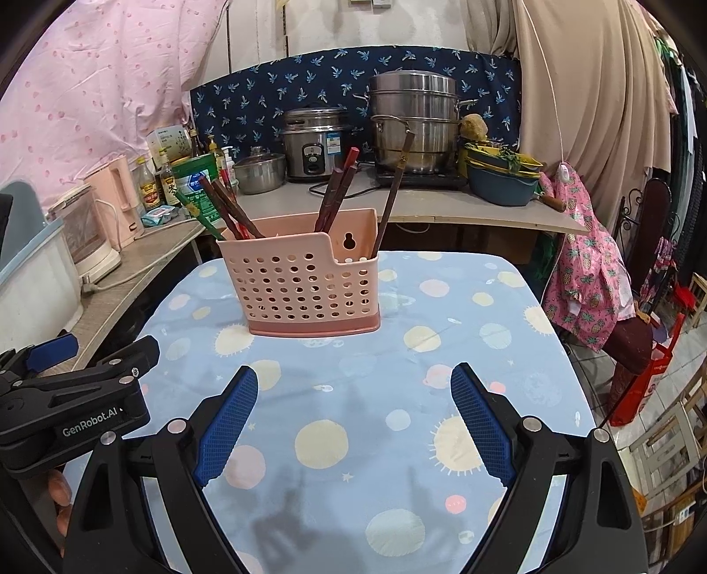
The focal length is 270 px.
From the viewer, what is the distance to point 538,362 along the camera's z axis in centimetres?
28.4

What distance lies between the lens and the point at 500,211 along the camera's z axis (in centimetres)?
63.0

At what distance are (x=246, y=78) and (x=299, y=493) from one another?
4.328 feet

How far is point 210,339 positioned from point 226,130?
43.06 inches

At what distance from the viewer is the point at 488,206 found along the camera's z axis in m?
0.652

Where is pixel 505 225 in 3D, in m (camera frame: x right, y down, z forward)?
(0.369, -0.176, 0.585)

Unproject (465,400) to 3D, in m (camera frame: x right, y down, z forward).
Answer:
(0.043, 0.041, 0.096)

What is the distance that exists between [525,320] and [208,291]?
53.7 centimetres

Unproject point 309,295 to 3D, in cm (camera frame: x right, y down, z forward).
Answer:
(-5.4, -0.2, 32.1)

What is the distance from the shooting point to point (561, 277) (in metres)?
0.708

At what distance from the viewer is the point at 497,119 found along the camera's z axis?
2.621 ft

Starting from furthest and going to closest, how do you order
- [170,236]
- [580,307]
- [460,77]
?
[460,77]
[580,307]
[170,236]

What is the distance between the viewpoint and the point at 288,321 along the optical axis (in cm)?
34.9

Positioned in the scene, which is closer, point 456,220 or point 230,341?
point 230,341

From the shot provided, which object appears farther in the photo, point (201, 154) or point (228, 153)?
point (228, 153)

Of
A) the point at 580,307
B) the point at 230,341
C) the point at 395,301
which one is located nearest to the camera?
the point at 230,341

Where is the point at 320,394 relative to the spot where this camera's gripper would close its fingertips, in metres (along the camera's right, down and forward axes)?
(-0.040, 0.069, 0.155)

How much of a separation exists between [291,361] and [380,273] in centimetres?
22.2

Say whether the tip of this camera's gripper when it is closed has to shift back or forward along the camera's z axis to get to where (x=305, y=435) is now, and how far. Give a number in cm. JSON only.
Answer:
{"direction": "forward", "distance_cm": 11.6}

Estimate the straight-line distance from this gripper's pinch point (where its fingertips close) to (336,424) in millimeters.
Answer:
157

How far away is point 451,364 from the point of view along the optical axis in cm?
30.2

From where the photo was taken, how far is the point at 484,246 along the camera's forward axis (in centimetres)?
74.1

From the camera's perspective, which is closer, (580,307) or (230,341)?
(230,341)

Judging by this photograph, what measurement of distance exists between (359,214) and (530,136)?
972 mm

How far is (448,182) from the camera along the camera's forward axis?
73.3 cm

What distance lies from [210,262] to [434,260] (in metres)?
0.482

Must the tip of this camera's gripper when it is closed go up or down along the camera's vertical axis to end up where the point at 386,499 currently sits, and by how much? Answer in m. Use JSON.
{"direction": "down", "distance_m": 0.140}
